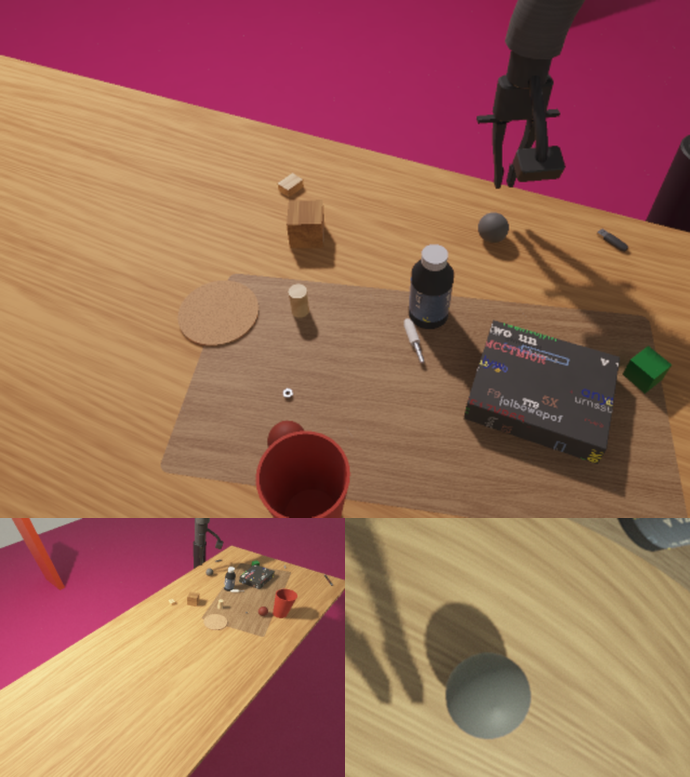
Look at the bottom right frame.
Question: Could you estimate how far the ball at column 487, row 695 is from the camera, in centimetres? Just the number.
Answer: 11.5

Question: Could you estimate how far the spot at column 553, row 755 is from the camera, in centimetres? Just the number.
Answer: 17.5

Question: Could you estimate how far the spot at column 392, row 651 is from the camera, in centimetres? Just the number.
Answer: 14.2

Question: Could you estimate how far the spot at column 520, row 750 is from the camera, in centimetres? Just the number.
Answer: 16.8

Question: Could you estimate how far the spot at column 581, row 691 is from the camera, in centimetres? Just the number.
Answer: 17.4

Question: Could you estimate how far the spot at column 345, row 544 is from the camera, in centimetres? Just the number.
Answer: 12.9

